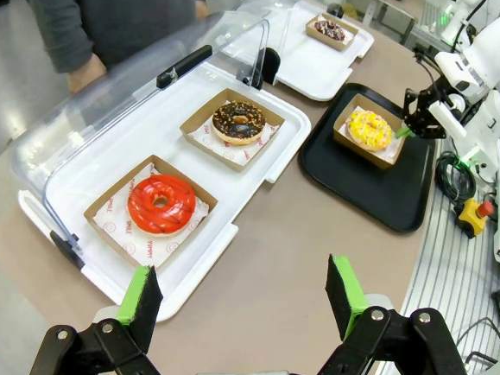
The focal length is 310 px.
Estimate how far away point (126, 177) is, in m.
0.458
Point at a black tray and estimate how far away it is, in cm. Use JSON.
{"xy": [393, 194], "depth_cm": 53.4}
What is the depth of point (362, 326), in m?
0.086
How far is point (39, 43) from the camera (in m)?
2.012
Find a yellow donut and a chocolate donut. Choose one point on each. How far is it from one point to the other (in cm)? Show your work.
Yellow donut: pixel (370, 130), depth ≈ 55.3 cm
Chocolate donut: pixel (237, 122), depth ≈ 54.4 cm
Gap in the image plane ≈ 25.5 cm
Depth gap = 55.3 − 54.4 = 0.9 cm
Total distance = √(gap in the image plane² + depth gap²) = √(25.5² + 0.9²) = 25.5 cm
